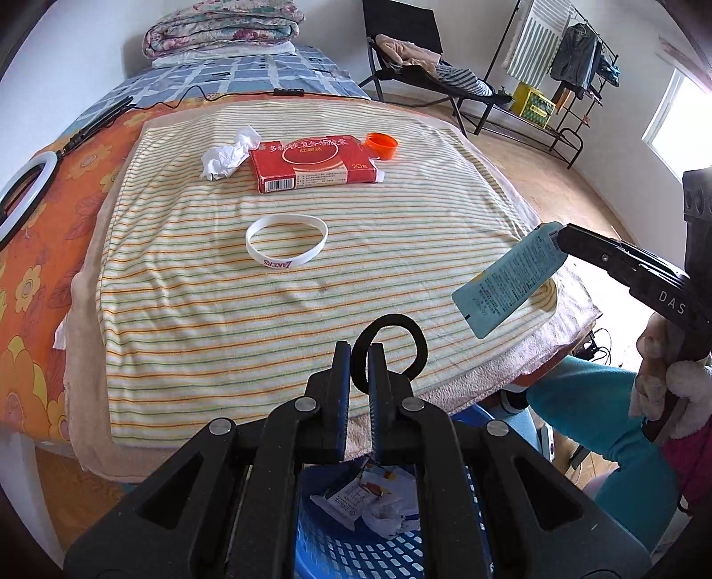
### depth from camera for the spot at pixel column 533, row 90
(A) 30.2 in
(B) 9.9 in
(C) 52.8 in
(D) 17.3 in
(C)

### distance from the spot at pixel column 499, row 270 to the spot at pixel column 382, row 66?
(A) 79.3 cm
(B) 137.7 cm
(B)

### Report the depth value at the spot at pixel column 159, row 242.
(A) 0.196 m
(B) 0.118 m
(A)

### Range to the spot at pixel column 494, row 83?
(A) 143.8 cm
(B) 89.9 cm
(A)

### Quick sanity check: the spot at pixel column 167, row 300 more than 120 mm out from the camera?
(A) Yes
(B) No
(A)

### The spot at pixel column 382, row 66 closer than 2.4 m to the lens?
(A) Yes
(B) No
(A)

